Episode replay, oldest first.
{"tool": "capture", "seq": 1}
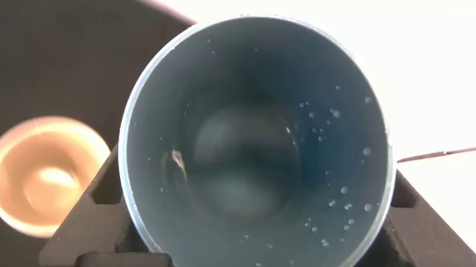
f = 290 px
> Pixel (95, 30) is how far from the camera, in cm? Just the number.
33.7
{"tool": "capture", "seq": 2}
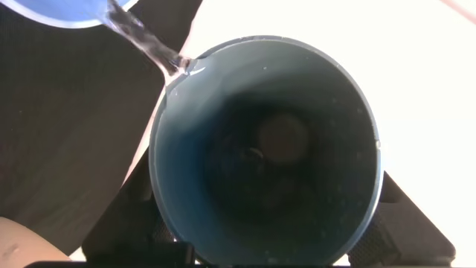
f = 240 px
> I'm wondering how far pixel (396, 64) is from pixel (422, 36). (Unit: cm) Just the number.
5.9
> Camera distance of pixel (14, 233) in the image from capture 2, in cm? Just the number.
30.2
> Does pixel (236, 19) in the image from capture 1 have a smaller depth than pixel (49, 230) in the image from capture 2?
Yes
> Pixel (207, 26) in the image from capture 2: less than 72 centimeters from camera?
Yes
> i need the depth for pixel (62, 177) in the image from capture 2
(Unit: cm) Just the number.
34.8
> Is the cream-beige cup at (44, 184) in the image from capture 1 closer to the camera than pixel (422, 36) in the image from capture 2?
Yes
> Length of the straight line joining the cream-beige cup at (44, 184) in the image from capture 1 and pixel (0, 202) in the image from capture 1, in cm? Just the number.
9.3
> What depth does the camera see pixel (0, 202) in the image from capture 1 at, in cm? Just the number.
17.3
